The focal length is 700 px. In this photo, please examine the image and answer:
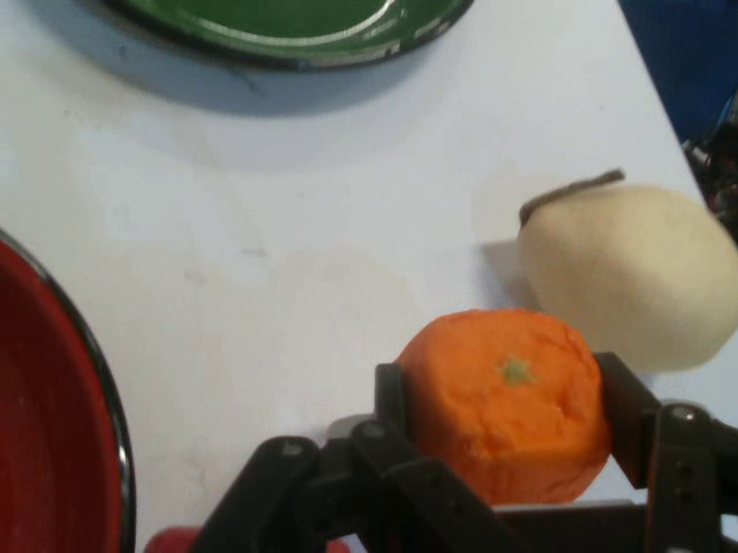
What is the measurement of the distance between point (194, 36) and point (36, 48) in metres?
0.068

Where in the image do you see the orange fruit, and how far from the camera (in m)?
(507, 398), 0.158 m

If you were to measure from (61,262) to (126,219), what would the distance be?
28 mm

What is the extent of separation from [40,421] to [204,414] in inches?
2.11

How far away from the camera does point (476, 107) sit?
34.7cm

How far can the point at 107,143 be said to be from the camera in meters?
0.280

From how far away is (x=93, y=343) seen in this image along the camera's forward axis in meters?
0.216

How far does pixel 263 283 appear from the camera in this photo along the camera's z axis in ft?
0.907

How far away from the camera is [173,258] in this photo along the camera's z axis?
270 millimetres

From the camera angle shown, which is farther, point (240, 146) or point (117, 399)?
point (240, 146)

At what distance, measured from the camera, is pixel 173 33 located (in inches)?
10.88

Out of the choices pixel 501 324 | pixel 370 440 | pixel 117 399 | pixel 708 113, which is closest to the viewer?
pixel 370 440

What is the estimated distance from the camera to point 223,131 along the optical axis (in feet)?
0.979

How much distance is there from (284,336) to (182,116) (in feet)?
0.343

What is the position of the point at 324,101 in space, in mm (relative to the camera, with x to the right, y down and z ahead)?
(-21, -80, 320)

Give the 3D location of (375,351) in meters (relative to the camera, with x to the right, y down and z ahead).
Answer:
(0.002, 0.031, 0.279)

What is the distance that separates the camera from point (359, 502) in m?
0.132

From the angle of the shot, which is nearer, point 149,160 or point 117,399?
point 117,399
